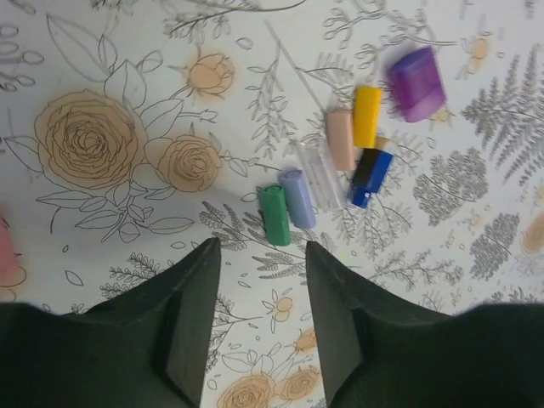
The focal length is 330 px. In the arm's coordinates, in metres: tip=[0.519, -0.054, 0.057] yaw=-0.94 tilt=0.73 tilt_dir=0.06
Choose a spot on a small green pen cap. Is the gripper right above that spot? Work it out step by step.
Small green pen cap: at (273, 195)
Spot straight below the gripper: (240, 228)
Gap right in the image ~ 0.013 m
Gap up in the image ~ 0.019 m
Image right, in the arm's axes = (cos(yaw), sin(yaw)) = (cos(-0.94), sin(-0.94)) = (0.590, -0.808)
Image up, in the arm's axes = (-sin(yaw), cos(yaw)) = (0.808, 0.590)
Move = gap right * image right + gap up * image up = 0.013 * (0.590, -0.808) + 0.019 * (0.808, 0.590) = (0.023, 0.001) m
Target = tip + move = (0.519, -0.054) + (0.023, 0.001) = (0.542, -0.053) m
Length of the move = sqrt(0.023**2 + 0.001**2) = 0.023 m
Lined up (within 0.02 m)? 0.023 >= 0.02, so no
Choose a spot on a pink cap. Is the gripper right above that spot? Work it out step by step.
Pink cap: at (338, 119)
Spot straight below the gripper: (240, 228)
Gap right in the image ~ 0.049 m
Gap up in the image ~ 0.055 m
Image right, in the arm's axes = (cos(yaw), sin(yaw)) = (cos(-0.94), sin(-0.94)) = (0.590, -0.808)
Image up, in the arm's axes = (-sin(yaw), cos(yaw)) = (0.808, 0.590)
Move = gap right * image right + gap up * image up = 0.049 * (0.590, -0.808) + 0.055 * (0.808, 0.590) = (0.073, -0.007) m
Target = tip + move = (0.519, -0.054) + (0.073, -0.007) = (0.592, -0.061) m
Length of the move = sqrt(0.073**2 + (-0.007)**2) = 0.073 m
Lined up (within 0.02 m)? 0.073 >= 0.02, so no
